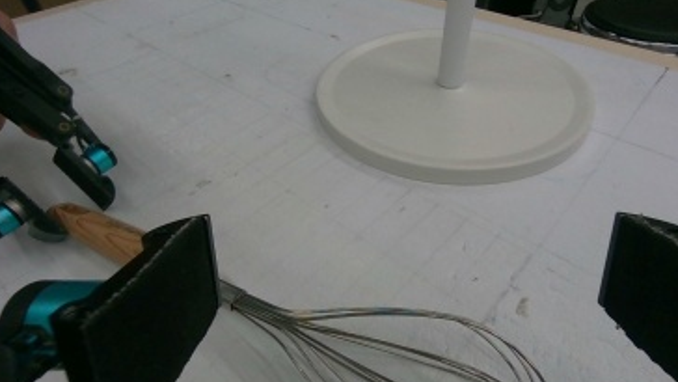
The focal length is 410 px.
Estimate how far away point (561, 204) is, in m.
0.235
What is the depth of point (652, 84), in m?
0.326
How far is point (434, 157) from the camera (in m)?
0.251
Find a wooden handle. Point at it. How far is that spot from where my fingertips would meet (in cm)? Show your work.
Where the fingertips would meet: pixel (396, 235), depth ≈ 11.2 cm
Wooden handle: pixel (110, 237), depth ≈ 20.2 cm
Forward = object depth − fingertip depth = 20.2 − 11.2 = 9.0 cm
Right of the fingertips ≈ -13.6 cm
Down from the fingertips ≈ 0.6 cm
Total distance = √(forward² + right² + down²) = √(9.0² + (-13.6)² + 0.6²) = 16.3 cm
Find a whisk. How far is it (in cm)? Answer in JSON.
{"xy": [347, 375], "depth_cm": 17.0}
